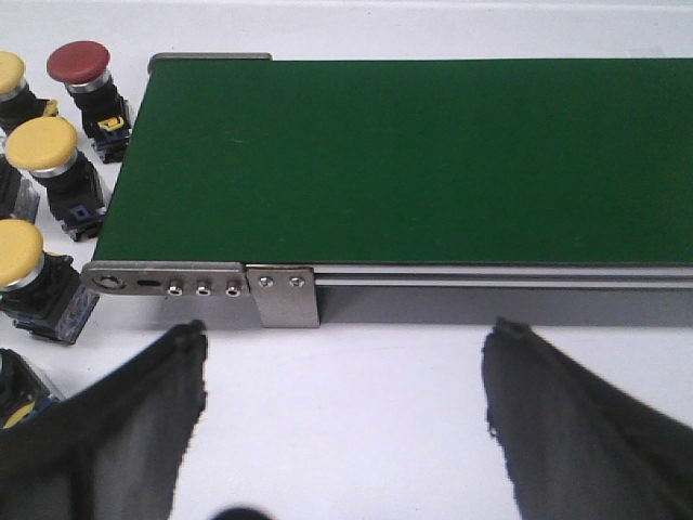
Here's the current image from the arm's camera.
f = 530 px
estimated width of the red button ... 3.6 cm.
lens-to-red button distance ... 33.6 cm.
